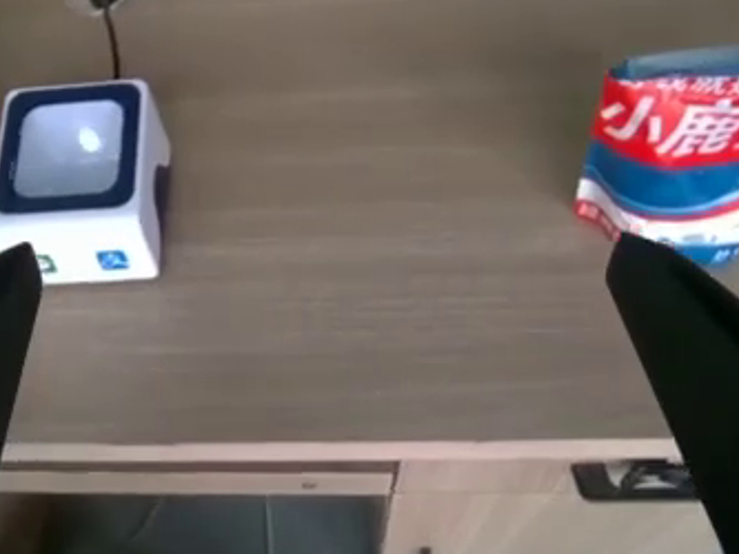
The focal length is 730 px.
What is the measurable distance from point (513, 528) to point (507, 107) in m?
0.34

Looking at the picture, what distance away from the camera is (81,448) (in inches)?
14.82

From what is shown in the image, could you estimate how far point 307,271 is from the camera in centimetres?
44.2

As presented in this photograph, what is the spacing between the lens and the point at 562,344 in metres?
0.42

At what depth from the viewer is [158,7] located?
0.58 metres

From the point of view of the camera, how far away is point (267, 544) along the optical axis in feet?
3.35

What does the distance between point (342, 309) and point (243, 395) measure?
79 millimetres

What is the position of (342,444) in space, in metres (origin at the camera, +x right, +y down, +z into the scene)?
(-0.015, 0.088, 0.381)

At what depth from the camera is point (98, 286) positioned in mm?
431

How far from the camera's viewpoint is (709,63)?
32.8 cm

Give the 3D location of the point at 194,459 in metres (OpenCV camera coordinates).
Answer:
(-0.096, 0.100, 0.385)

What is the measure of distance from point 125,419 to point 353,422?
0.13 m

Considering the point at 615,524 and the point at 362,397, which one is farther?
the point at 615,524

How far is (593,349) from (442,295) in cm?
8.7

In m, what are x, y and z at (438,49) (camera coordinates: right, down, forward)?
(0.048, -0.168, 0.553)

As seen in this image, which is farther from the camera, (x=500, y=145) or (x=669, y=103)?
(x=500, y=145)

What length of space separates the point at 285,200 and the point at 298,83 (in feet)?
0.36

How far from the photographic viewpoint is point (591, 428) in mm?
393

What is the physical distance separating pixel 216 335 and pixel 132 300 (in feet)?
0.20

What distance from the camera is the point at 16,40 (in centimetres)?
55.9

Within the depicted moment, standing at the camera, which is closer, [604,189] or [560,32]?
[604,189]
